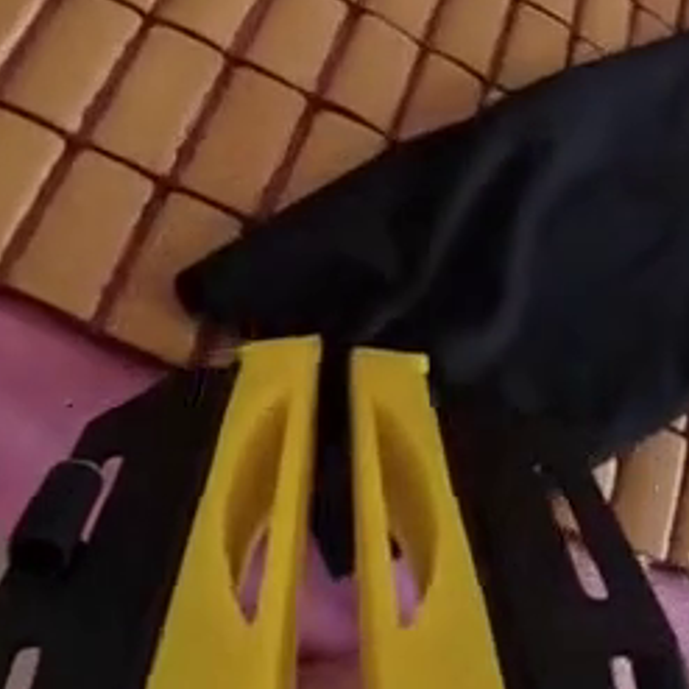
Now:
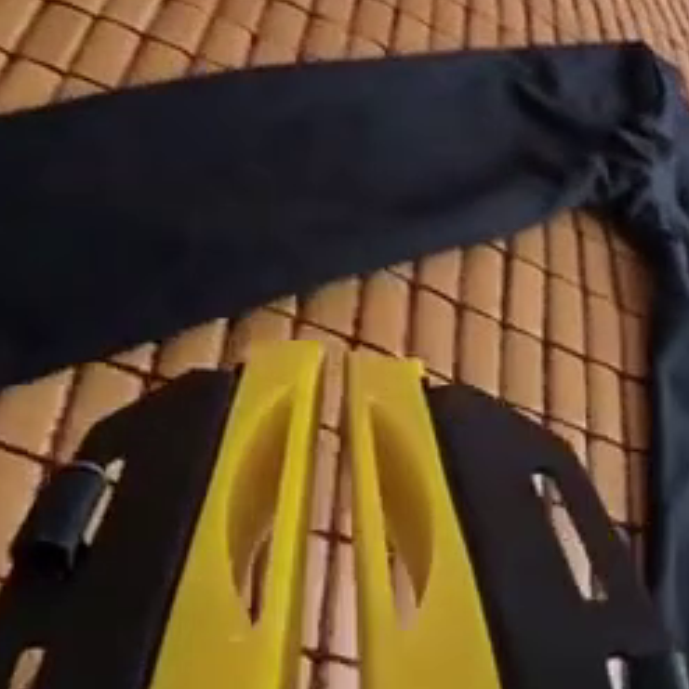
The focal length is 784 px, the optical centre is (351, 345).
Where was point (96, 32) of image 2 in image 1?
out of view
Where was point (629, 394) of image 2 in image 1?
out of view
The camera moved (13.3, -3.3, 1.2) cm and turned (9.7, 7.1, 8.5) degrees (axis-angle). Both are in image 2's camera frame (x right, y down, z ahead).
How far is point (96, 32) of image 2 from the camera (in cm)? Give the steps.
In image 1: out of view, so can't triangulate
Estimated depth ~ 30.7 cm
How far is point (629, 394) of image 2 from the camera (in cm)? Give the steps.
In image 1: out of view, so can't triangulate
Estimated depth ~ 34.9 cm
